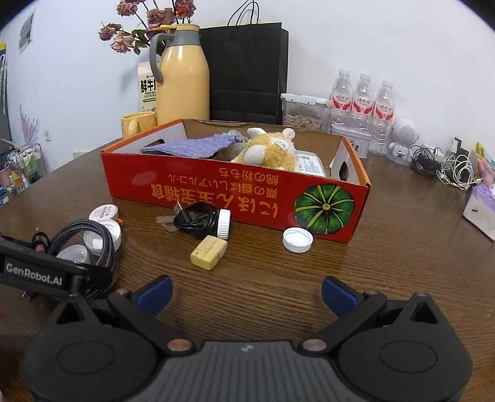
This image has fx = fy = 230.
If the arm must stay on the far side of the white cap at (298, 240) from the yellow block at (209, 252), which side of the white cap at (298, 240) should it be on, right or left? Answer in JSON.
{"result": "right"}
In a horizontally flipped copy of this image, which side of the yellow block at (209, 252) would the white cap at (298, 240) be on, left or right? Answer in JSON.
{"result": "left"}
